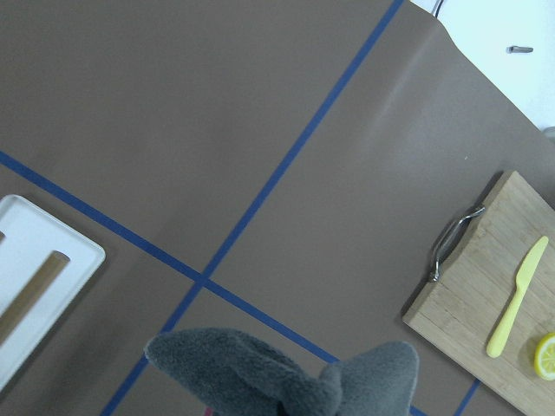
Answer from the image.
how far is the point at (396, 113) from the point at (188, 328) in real life
I need it in mm. Just the number. 340
Depth reading at the point at (166, 347)? I need it in mm. Just the number. 146
How far away from the viewer does the point at (506, 203) sit? I need it in mm. Just the number. 511
camera to the point at (396, 113) distance pls
I need it in mm. Just the number. 476
camera to the point at (188, 328) distance pls
I need it in mm. Just the number. 434
How far does the point at (474, 72) lie from the point of view of this shot? I need it in mm. Just the number. 499
Give the depth of the point at (164, 182) relative to the camera. I need it in mm. Just the number. 413
Where along the depth axis is the point at (312, 316), counting from the camera? I need it in mm. Just the number. 471
